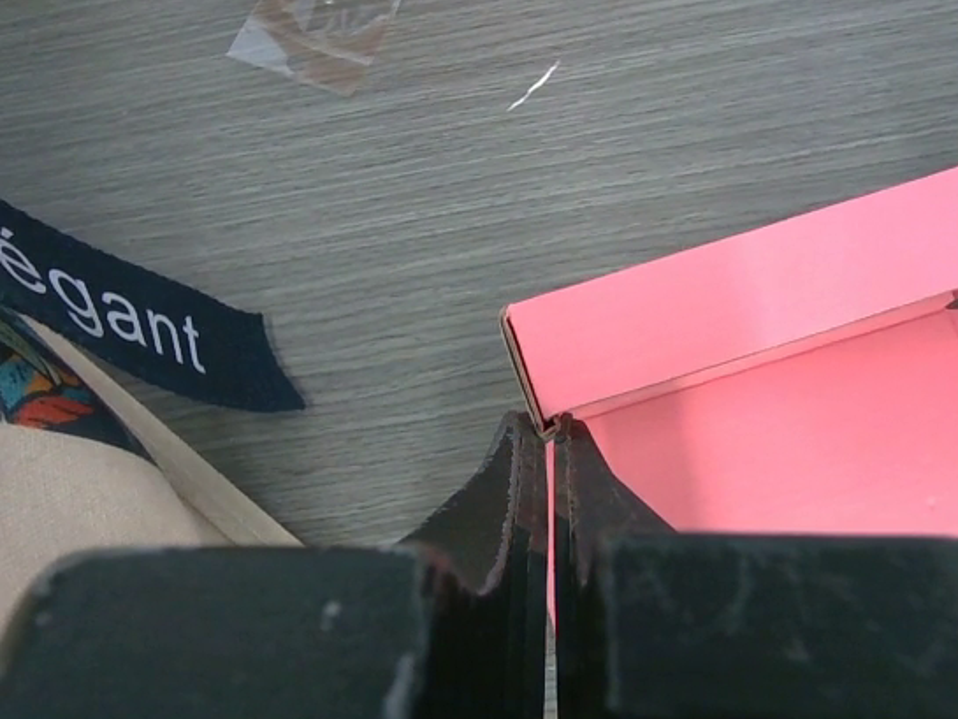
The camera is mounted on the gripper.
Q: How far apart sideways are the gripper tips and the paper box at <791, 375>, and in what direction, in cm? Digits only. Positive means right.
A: 7.0
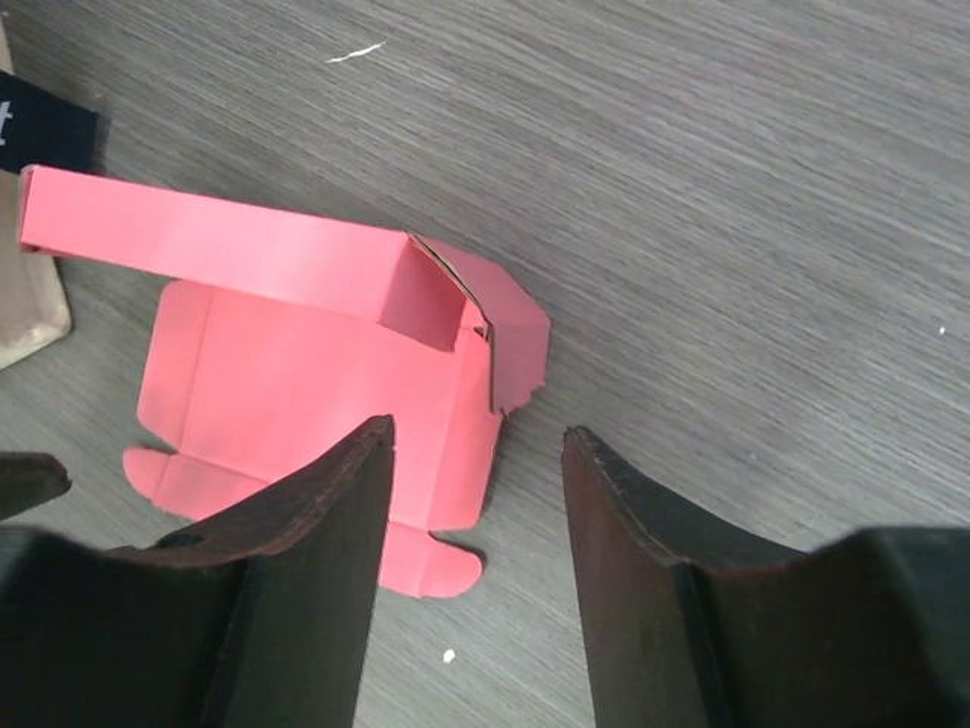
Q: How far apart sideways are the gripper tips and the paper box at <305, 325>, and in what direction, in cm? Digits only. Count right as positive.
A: -7.1
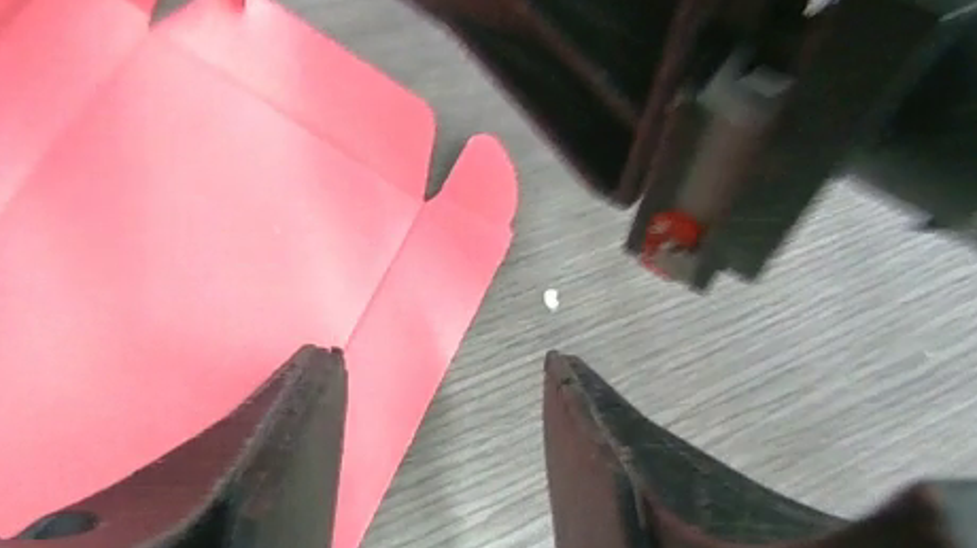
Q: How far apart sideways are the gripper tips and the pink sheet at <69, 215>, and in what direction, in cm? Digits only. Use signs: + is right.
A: -8.5
